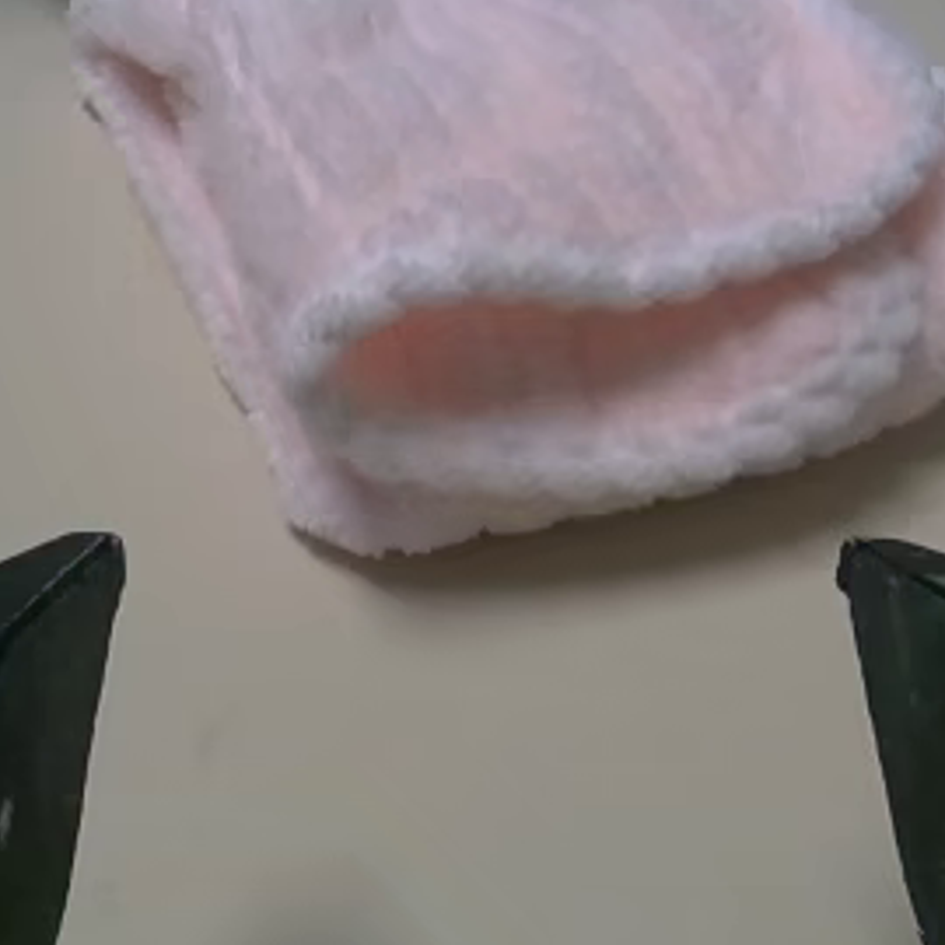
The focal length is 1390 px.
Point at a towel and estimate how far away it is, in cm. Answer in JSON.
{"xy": [579, 197], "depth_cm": 19.7}
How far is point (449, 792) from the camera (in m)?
0.175
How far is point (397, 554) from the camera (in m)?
0.205
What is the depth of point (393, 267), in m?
0.173
